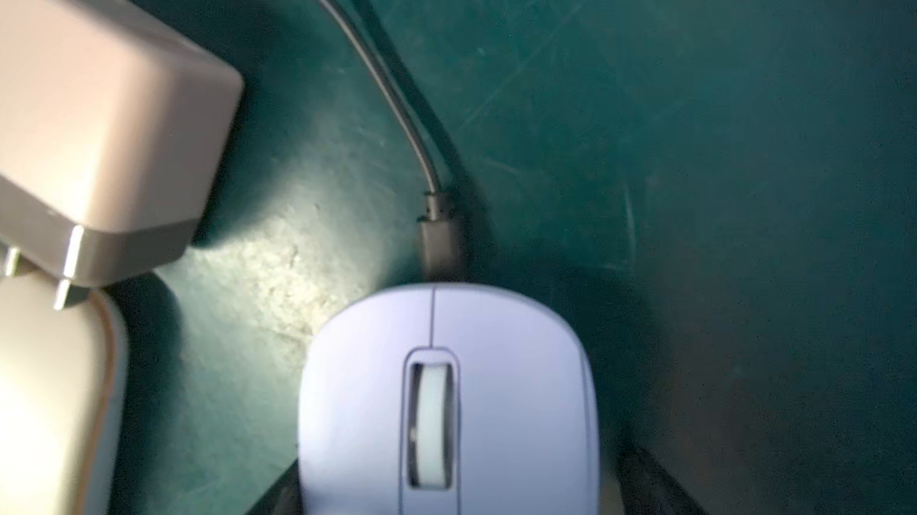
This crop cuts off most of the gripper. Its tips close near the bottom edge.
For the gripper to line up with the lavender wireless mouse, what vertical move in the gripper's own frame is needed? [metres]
0.029m up

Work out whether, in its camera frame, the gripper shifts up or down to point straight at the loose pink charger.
up

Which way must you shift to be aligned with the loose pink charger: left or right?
left

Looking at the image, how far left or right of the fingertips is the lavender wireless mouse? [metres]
0.003m left

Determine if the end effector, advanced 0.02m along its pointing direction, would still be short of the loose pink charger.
no

